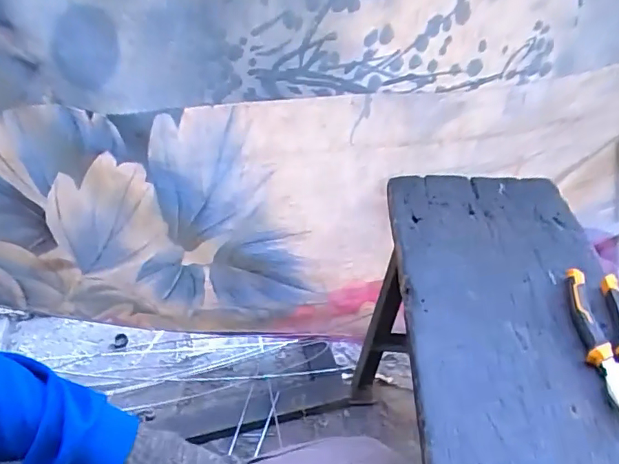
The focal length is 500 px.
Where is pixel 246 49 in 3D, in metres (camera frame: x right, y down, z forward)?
(-0.080, -0.229, 0.626)

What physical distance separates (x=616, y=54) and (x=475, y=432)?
57.7cm

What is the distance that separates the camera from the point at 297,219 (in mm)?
808

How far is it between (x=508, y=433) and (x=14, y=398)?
42.2cm

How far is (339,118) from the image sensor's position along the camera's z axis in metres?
0.72

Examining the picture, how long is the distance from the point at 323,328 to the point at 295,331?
5.9 centimetres

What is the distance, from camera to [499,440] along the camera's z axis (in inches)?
18.62

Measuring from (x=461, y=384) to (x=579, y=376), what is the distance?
12.0 centimetres

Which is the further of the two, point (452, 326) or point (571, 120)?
point (571, 120)

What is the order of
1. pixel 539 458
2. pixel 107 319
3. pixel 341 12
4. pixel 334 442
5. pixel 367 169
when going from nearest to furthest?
pixel 539 458, pixel 334 442, pixel 341 12, pixel 367 169, pixel 107 319

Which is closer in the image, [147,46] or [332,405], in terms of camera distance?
[147,46]

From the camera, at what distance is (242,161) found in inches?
28.66

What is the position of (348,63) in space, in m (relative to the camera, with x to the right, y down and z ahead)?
(0.052, -0.227, 0.681)

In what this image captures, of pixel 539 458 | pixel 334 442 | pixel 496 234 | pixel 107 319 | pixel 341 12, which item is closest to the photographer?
pixel 539 458

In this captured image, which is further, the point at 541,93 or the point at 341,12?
the point at 541,93

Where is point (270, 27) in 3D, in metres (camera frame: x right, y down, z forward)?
(-0.048, -0.249, 0.612)

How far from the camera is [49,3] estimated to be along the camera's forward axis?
0.53 m

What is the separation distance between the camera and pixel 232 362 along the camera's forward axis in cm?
99.0

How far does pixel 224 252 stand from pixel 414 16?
459 mm

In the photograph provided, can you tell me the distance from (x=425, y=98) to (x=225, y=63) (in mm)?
289

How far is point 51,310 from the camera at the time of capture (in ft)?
2.81

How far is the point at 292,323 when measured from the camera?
3.295ft

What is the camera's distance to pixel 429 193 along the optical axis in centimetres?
76.2
